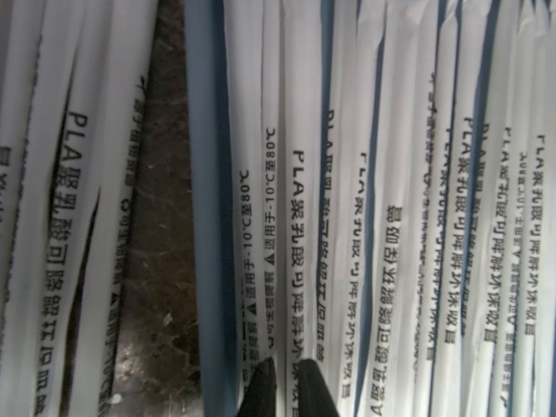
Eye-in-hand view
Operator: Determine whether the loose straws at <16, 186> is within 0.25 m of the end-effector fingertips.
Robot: Yes.
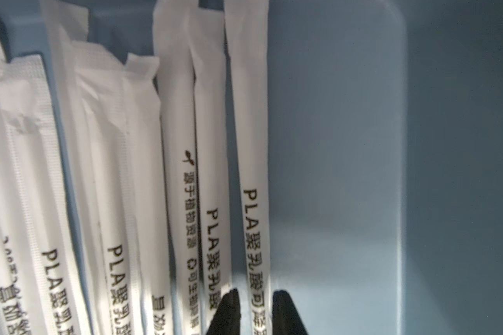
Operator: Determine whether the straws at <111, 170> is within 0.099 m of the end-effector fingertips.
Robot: Yes.
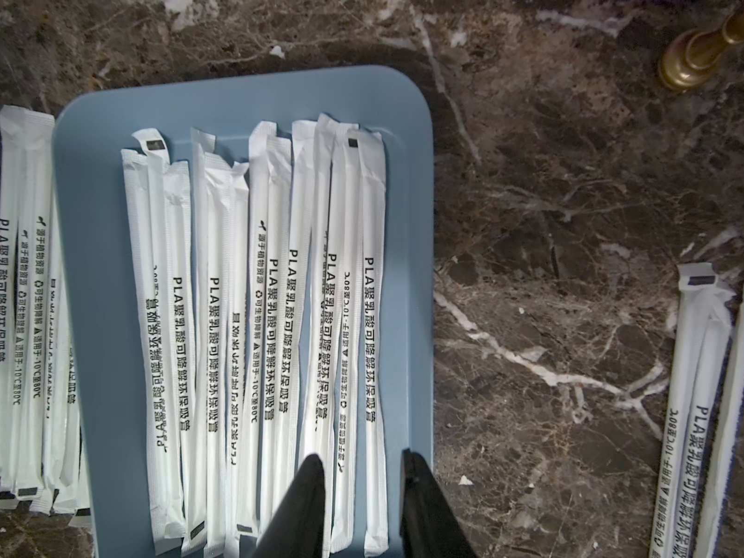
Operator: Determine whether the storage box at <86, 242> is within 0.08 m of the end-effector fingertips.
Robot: No.
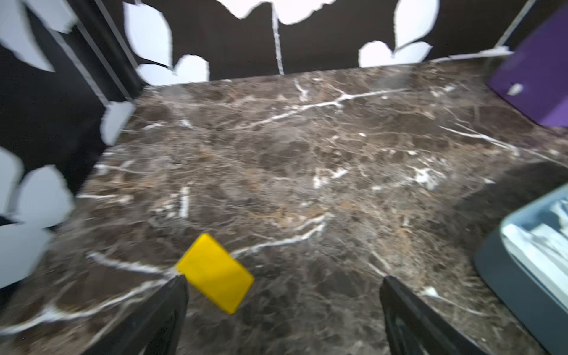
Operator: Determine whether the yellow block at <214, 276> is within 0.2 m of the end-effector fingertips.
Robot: Yes.
